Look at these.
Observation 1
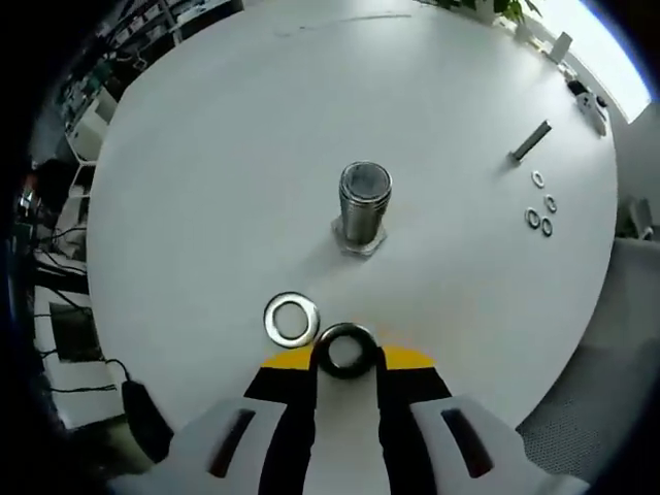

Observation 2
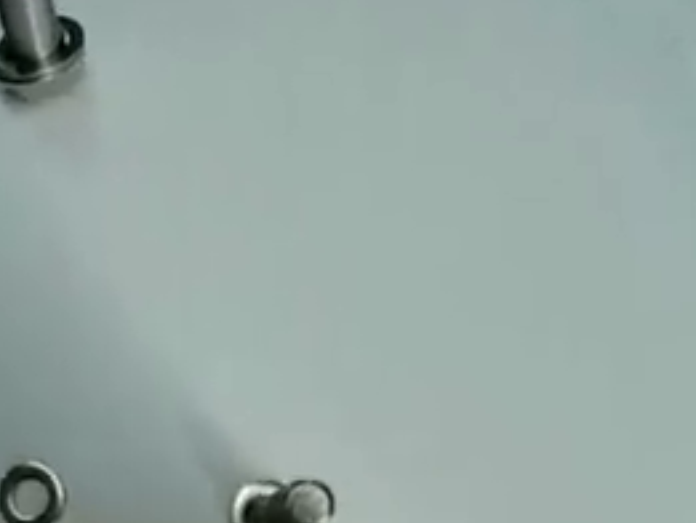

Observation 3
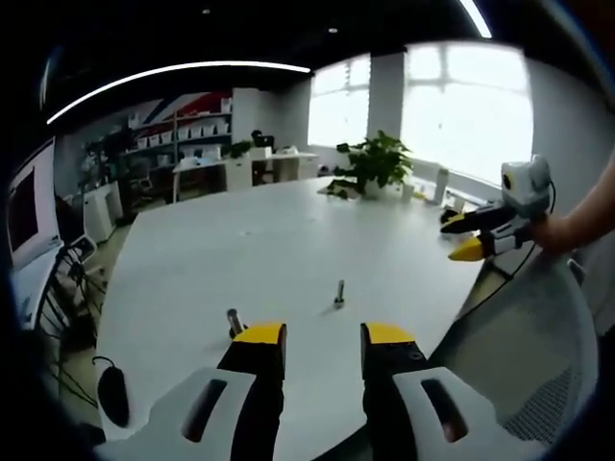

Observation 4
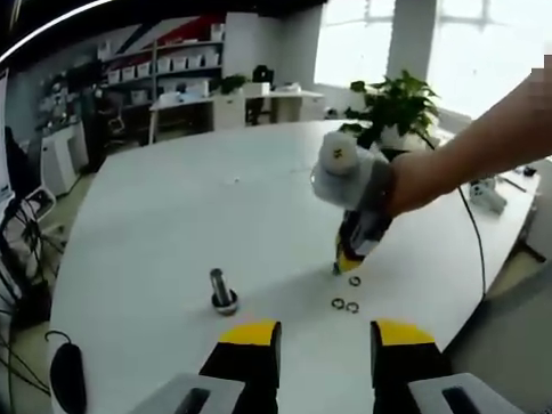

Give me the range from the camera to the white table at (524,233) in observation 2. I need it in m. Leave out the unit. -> 0.20
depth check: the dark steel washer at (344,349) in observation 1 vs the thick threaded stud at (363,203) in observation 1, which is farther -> dark steel washer
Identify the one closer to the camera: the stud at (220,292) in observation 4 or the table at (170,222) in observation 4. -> stud
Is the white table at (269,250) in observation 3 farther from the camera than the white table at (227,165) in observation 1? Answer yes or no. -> yes
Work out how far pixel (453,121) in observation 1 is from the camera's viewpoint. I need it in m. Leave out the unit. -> 0.16
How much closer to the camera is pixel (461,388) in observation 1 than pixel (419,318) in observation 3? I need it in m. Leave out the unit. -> 0.22
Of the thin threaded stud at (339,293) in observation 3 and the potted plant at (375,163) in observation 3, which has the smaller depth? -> thin threaded stud
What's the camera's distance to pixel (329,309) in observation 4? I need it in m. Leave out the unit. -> 0.29
